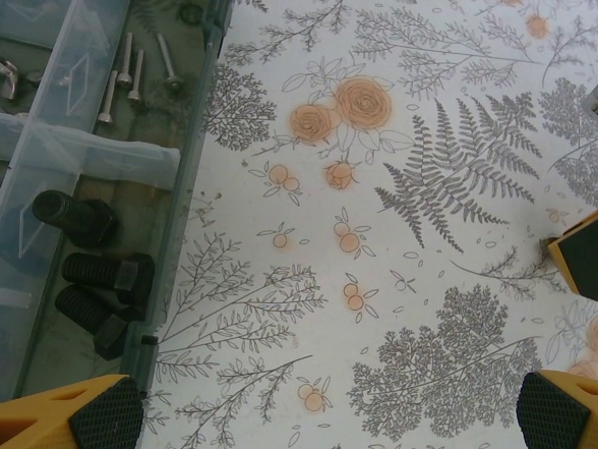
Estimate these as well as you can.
1. How far apart are the fingertips and the translucent organiser box at x=53, y=152? I need it in inches. A rough figure will do.
7 in
2. How far apart are the fingertips and the silvery screw at x=105, y=117? I need it in inches. A rough figure will do.
8 in
